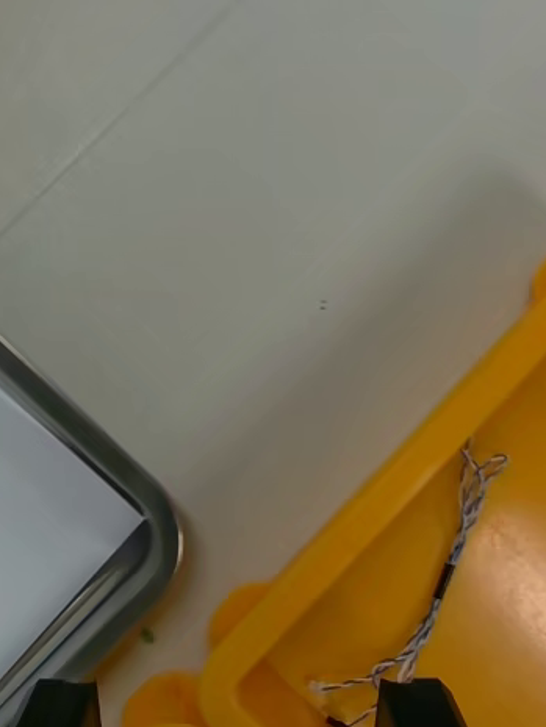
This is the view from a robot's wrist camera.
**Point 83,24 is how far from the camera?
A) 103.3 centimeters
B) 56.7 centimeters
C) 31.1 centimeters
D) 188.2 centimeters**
C

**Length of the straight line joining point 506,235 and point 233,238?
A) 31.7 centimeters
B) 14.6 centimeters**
B

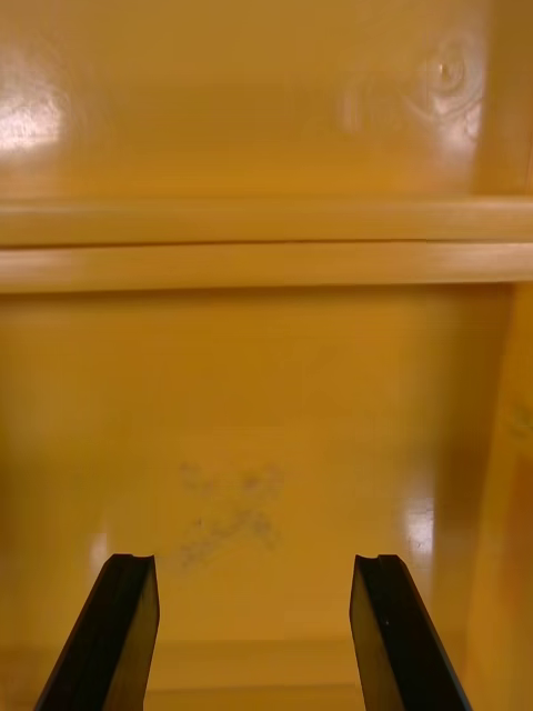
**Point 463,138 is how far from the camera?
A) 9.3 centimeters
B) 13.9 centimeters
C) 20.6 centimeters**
C

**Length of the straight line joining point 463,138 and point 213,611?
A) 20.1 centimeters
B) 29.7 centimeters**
B

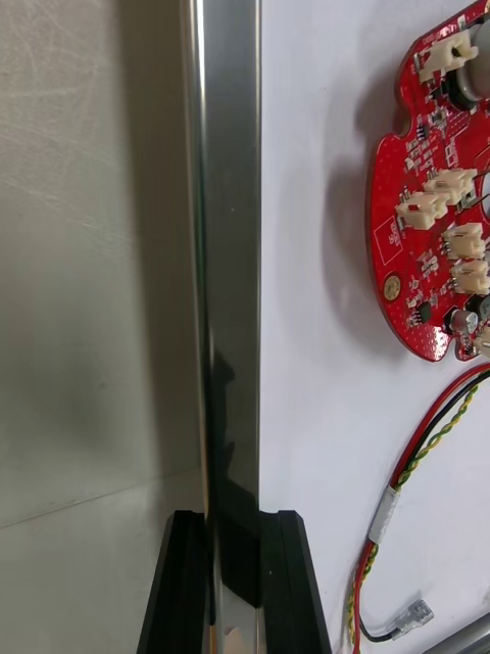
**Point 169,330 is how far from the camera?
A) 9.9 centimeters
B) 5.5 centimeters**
A

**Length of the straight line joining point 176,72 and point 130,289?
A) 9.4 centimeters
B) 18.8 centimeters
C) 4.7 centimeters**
C

